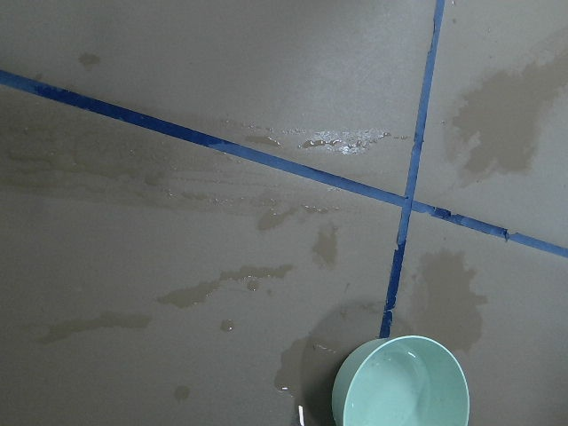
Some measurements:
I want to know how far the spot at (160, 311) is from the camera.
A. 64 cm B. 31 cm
B
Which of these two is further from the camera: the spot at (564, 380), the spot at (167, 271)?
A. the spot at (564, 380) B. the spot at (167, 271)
A
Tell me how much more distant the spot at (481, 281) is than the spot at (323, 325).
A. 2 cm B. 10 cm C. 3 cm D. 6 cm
D
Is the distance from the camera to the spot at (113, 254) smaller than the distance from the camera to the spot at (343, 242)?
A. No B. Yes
B
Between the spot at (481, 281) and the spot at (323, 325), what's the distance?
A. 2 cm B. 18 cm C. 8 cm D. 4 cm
B
